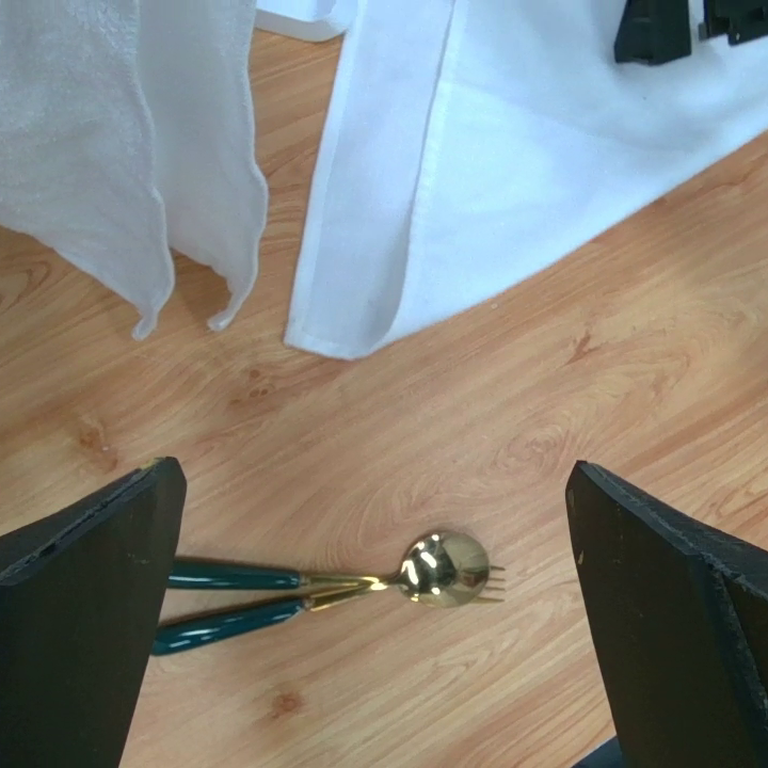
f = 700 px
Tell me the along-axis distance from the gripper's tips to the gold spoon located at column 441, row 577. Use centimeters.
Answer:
8.5 centimeters.
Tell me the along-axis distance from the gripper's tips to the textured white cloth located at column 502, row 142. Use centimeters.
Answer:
30.9 centimeters.
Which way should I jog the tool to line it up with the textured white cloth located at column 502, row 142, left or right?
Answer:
Right.
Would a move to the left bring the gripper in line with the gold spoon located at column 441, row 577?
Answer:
No.
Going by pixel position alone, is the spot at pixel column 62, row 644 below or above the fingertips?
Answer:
Below.
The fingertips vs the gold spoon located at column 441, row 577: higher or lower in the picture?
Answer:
Higher.
